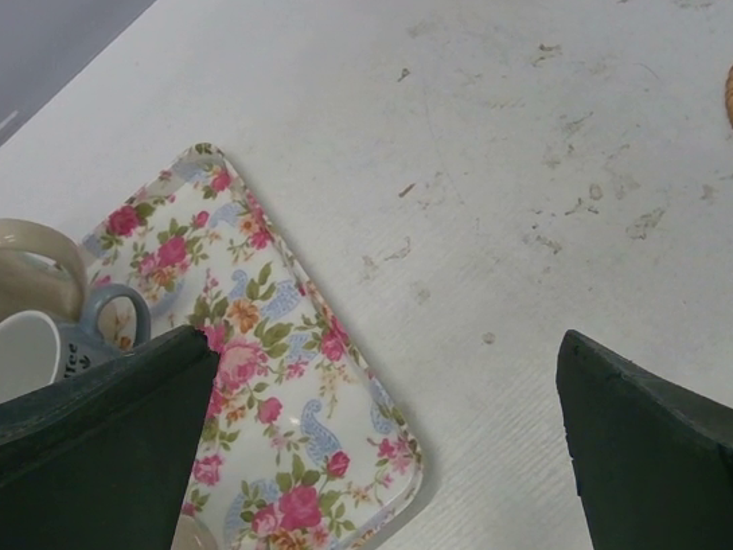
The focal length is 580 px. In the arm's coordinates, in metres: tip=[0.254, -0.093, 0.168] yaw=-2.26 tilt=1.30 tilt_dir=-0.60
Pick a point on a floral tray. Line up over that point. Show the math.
Floral tray: pixel (304, 479)
Going straight down, the gripper lands at: (498, 429)
Error right in the picture: about -0.106 m
Error up in the picture: about -0.022 m
Picture right, in the arm's axes = (cos(yaw), sin(yaw)) = (cos(-2.26), sin(-2.26)) = (-0.636, -0.772)
Picture up, in the arm's axes = (-sin(yaw), cos(yaw)) = (0.772, -0.636)
Move = error right * picture right + error up * picture up = -0.106 * (-0.636, -0.772) + (-0.022) * (0.772, -0.636) = (0.050, 0.096) m
New position = tip + move = (0.254, -0.093) + (0.050, 0.096) = (0.304, 0.003) m
Length of the move = sqrt(0.050^2 + 0.096^2) = 0.108 m
Lined up already (within 0.02 m)? 0.108 >= 0.02, so no
